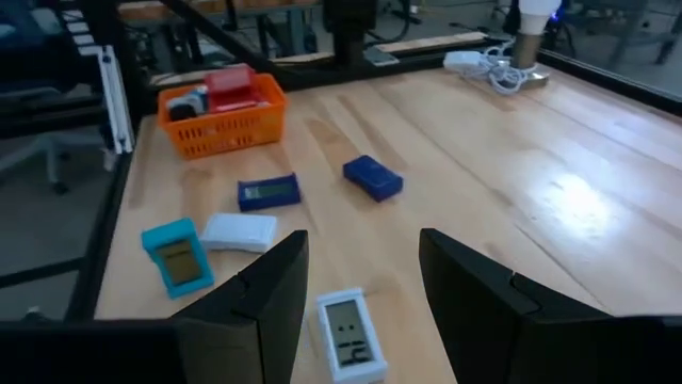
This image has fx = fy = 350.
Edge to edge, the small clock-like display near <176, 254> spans 21 millimetres.
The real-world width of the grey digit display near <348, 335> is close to 23 millimetres.
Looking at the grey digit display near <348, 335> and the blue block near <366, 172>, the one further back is the blue block.
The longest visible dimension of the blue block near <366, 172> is 63 millimetres.
